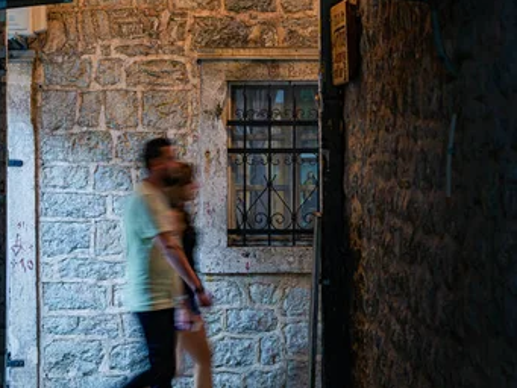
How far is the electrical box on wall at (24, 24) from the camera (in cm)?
900.4
